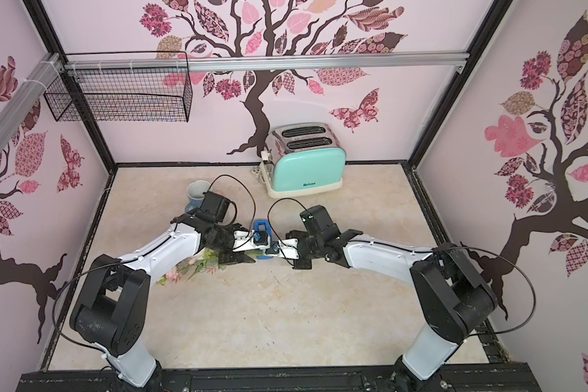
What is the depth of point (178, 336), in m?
0.842
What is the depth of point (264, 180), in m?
1.149
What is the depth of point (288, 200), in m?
0.786
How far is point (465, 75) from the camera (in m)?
0.965
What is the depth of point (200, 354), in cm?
80.8
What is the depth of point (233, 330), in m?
0.844
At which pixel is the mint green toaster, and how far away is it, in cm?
(308, 159), 101.0 cm
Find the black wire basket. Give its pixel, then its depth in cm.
(72, 95), 98.0 cm
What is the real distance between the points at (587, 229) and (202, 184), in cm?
92.8
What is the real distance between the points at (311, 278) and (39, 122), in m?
0.869
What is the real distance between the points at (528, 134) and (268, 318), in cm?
79.5
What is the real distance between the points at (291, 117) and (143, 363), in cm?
87.1
